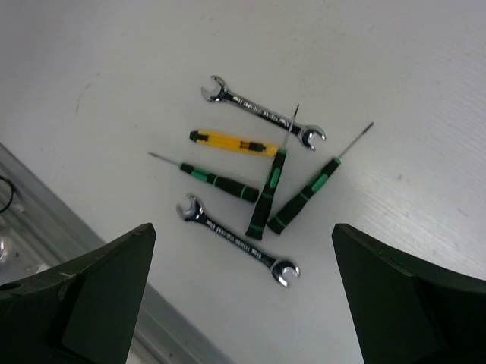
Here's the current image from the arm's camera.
With respect to the black-and-green screwdriver near (292, 208), is the yellow utility knife near (203, 136) on the right or the left as seen in the photo?
left
If the yellow utility knife near (203, 136) stays put, which way does the silver wrench near (279, 265) go to reach it, right or left?
left
To get the black-and-green screwdriver near (292, 208) onto the yellow utility knife near (203, 136), is the required image direction down or up?
up
Assuming the black-and-green screwdriver near (292, 208) stays put, should the silver wrench near (279, 265) be carried down or up in the picture to reach it?
up
